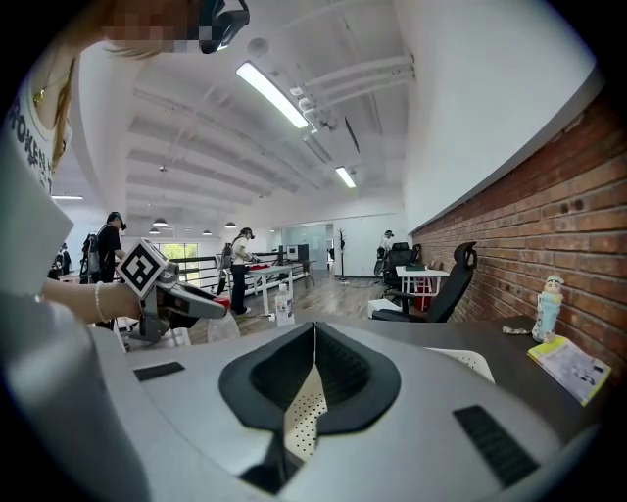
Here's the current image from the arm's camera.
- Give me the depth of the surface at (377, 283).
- 4.01 m or so.
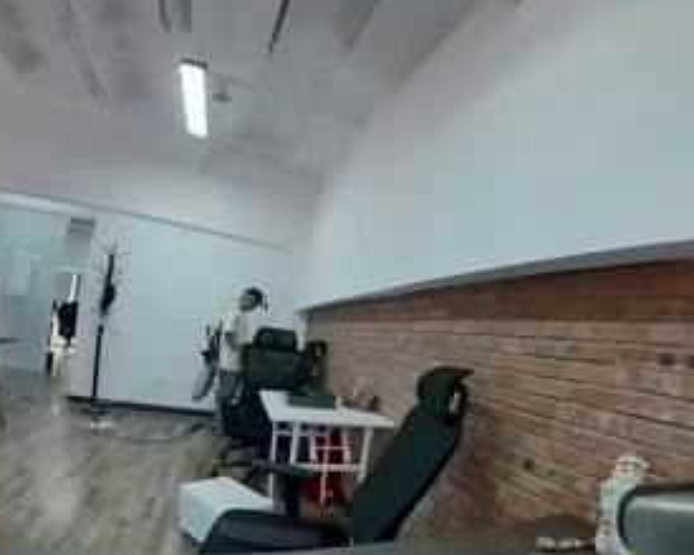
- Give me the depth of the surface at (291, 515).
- 1.31 m or so.
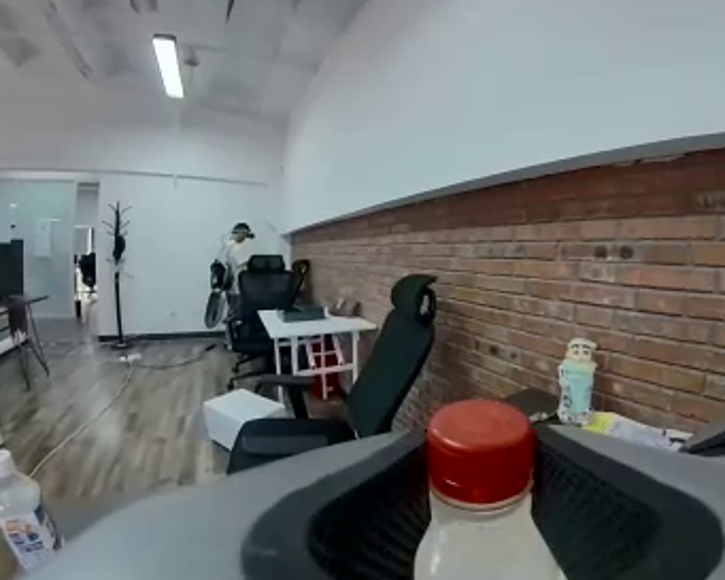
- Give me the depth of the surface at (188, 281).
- 4.48 m or so.
